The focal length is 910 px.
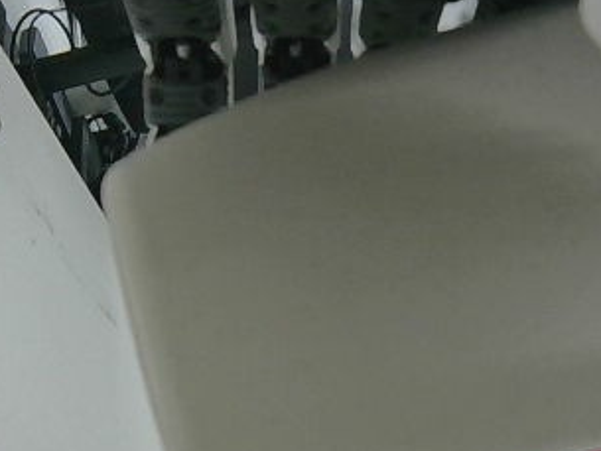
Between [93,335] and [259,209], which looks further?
[93,335]

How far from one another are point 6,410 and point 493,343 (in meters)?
0.571

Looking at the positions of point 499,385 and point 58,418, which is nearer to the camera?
point 499,385

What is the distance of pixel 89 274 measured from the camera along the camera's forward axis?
36.29 inches

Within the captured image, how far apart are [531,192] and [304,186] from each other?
2.8 centimetres

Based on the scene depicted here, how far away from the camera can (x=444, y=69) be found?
11.1cm

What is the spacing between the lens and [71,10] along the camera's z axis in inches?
40.17

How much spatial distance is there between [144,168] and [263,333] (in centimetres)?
2.8

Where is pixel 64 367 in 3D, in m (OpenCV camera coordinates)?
(-0.200, 0.120, 0.769)

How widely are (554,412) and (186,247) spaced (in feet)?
0.170

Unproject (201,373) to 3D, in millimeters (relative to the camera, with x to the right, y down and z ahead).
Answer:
(-13, 20, 123)

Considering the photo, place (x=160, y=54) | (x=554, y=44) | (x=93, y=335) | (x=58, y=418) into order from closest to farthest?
(x=554, y=44)
(x=160, y=54)
(x=58, y=418)
(x=93, y=335)

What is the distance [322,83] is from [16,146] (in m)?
0.707

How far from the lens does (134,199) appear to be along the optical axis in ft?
0.405

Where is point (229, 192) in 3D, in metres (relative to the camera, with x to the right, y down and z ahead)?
(-0.009, -0.004, 0.119)

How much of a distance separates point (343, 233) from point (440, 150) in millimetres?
16

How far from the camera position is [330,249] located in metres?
0.117

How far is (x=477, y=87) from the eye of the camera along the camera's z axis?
4.33 inches

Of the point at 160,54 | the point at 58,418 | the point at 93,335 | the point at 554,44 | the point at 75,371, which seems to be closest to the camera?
the point at 554,44

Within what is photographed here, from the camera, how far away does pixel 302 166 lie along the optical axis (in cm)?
11.6

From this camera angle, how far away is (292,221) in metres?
0.117

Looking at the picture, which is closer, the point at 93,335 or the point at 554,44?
the point at 554,44

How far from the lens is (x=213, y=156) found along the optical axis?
0.120 m
